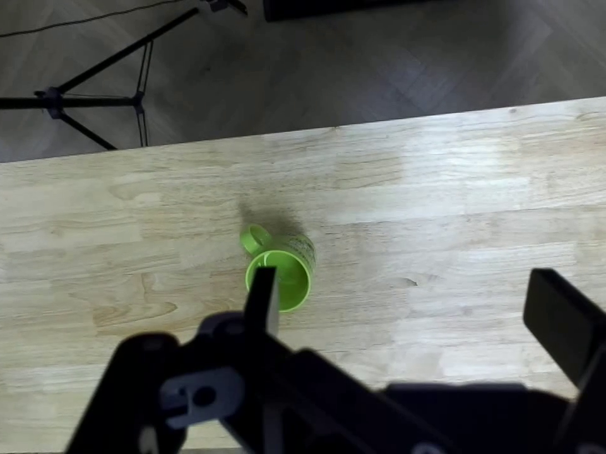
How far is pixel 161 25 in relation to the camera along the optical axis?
129.6cm

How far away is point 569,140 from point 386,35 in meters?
0.762

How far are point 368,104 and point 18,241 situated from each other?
0.903 m

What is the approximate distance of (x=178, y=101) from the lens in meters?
1.349

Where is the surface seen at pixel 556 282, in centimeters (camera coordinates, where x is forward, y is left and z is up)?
(14.1, -7.8, -1.7)

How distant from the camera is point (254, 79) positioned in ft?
4.284

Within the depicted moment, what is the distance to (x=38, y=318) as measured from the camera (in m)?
0.771

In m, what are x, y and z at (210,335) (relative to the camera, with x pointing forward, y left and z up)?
(0.115, 0.023, -0.027)

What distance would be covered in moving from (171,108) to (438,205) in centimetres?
96.8

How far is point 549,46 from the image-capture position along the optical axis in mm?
1185

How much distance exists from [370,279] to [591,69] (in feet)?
3.142

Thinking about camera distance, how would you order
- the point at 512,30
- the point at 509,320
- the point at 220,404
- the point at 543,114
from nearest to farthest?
the point at 220,404
the point at 543,114
the point at 509,320
the point at 512,30

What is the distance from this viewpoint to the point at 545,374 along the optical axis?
68.7 cm

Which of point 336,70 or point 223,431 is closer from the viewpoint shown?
point 223,431

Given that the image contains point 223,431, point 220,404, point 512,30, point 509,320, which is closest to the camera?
point 220,404

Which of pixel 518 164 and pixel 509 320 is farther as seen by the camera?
pixel 509 320

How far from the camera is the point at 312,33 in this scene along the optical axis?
1.257 metres

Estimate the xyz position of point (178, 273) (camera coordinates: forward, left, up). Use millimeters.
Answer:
(718, 190, -71)

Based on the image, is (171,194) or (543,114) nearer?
(543,114)

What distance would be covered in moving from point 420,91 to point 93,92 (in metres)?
0.938

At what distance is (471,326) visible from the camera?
680mm

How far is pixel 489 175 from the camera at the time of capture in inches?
24.39

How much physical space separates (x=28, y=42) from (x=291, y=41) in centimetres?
76.3
